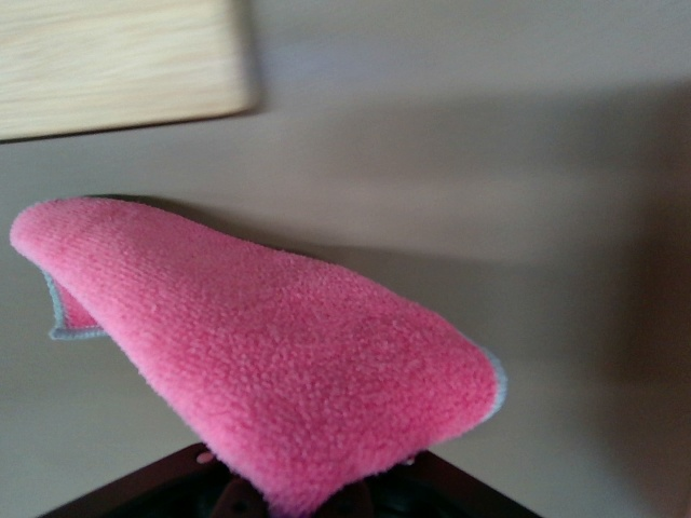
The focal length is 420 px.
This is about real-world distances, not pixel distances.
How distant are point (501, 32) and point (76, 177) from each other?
192 millimetres

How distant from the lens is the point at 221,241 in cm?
17.4

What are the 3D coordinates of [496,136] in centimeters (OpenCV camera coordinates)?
(6.1, -5.1, 17.2)

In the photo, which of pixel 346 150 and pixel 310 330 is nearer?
pixel 310 330

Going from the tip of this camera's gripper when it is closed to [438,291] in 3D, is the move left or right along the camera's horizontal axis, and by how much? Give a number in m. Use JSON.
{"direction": "right", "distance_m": 0.054}

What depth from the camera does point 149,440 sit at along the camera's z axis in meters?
0.25

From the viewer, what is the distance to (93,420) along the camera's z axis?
0.25 metres

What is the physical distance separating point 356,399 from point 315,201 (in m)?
0.11

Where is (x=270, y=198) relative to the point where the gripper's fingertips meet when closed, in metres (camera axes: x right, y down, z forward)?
(-0.024, -0.088, 0.024)

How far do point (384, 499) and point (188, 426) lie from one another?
0.18 m

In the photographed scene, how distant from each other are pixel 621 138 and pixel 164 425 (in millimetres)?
277

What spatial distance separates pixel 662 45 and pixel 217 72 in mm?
167

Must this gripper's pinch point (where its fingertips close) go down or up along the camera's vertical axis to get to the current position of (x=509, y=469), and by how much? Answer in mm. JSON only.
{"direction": "down", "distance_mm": 63}

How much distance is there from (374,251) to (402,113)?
62mm

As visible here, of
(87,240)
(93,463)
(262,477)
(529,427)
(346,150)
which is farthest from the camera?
(93,463)

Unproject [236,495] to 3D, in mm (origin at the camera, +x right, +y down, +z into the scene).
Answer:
(-24, 51, 89)

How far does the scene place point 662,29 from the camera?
0.504 ft

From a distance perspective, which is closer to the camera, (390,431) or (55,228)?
(390,431)

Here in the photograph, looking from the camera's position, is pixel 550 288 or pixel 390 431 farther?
pixel 550 288

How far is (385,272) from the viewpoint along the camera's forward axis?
7.84 inches

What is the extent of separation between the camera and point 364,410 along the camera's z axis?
0.314 feet

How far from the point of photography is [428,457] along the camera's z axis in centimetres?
11.1

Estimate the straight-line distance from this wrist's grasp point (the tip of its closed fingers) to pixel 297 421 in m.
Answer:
0.08

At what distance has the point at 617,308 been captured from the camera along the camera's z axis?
19.9 centimetres

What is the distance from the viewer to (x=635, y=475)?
0.783 ft

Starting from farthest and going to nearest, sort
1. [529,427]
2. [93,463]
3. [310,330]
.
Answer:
[93,463]
[529,427]
[310,330]

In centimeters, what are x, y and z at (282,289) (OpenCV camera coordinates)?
(-2.2, 1.0, 13.9)
